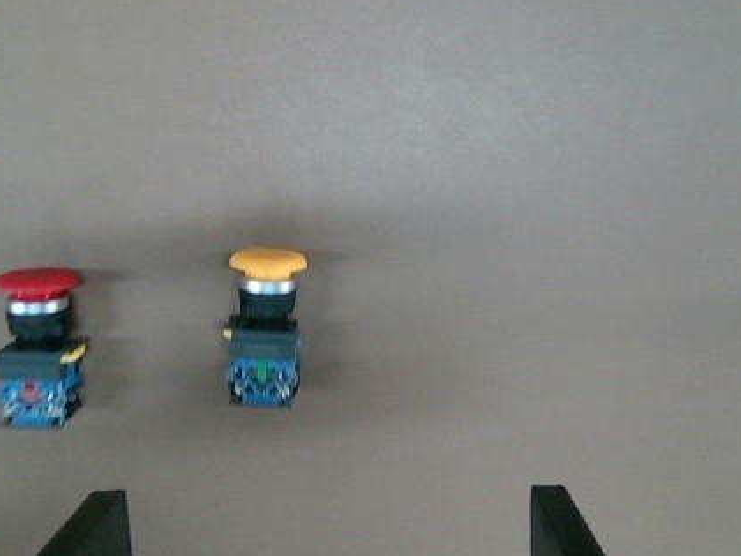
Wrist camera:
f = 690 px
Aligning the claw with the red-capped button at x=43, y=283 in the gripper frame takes 15 cm to the left and 2 cm up.
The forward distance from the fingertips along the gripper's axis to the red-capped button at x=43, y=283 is 18 cm.
